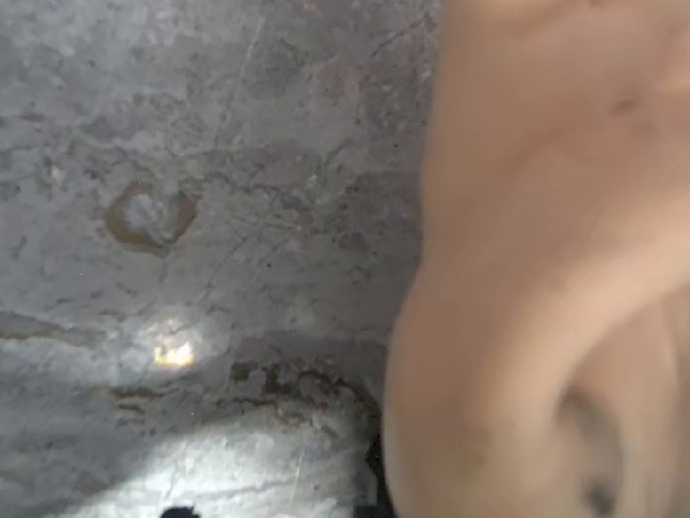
**In this photo, does the spot at pixel x=358, y=458 lie less than 30 centimeters from the point the shot was taken from?**
yes

**In this photo, does the spot at pixel x=277, y=168 lie less than 20 centimeters from the point the shot was taken from?**
yes

**In this photo, does the spot at pixel x=258, y=78 lie less than 5.1 centimeters from the point the shot was taken from?**
no

**In this photo, does the spot at pixel x=313, y=92 lie less than 4 centimeters from the point the shot was taken from?**
no

